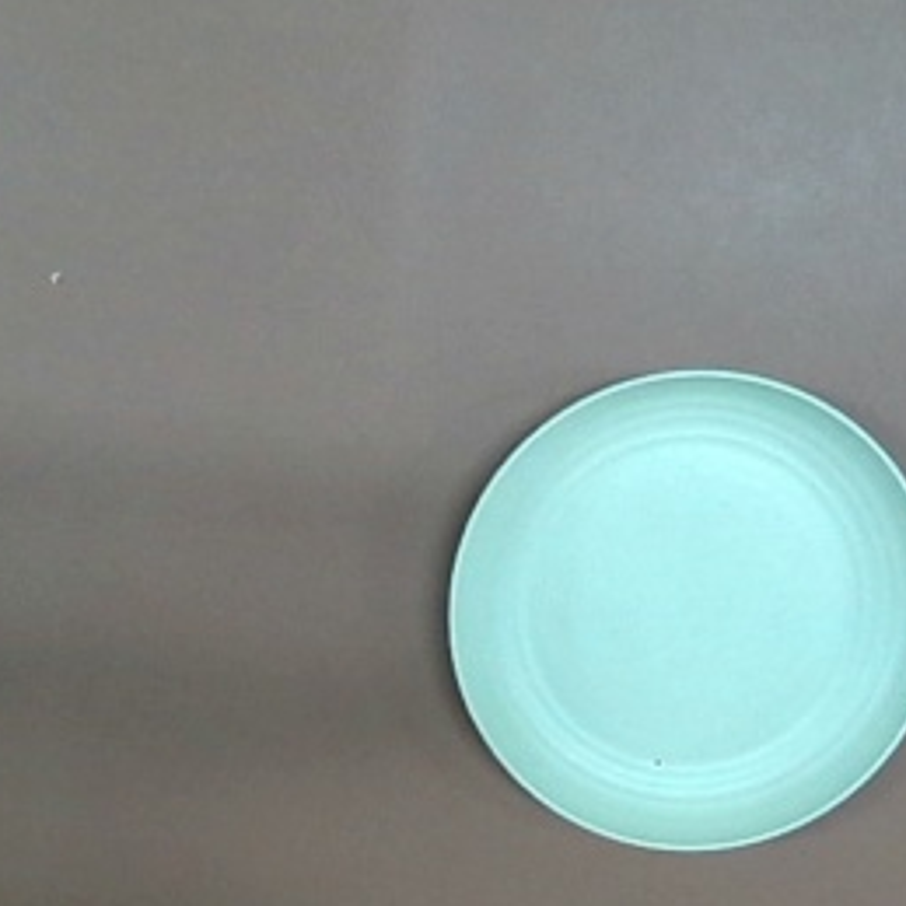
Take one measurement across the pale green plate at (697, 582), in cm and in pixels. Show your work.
Actual span ~ 22.5 cm
Opposite edges: (696, 372), (696, 848)
Apparent span = 848 - 372 = 476 px
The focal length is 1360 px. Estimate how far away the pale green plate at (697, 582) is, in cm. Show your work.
Distance = focal length * actual span / apparent span = 1360 * 22.5 / 476 = 64.3 cm
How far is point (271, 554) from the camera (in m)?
0.643
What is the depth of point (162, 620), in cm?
65.1
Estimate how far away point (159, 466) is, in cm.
63.3
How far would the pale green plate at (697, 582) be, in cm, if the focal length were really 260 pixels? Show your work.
Distance = focal length * actual span / apparent span = 260 * 22.5 / 476 = 12.3 cm
